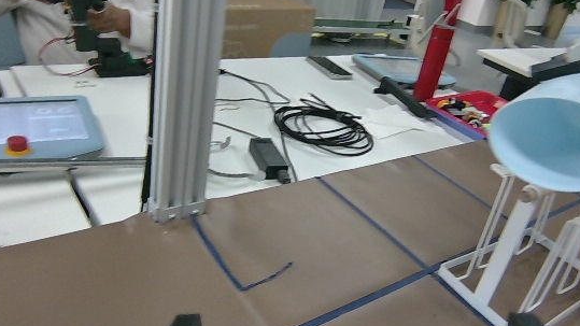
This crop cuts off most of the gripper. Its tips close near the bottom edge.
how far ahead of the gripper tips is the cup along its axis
10.2 in from the fingertips.
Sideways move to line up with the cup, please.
7.3 in to the right to line up with the cup.
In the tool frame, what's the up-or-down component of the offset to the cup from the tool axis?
1.4 in up.
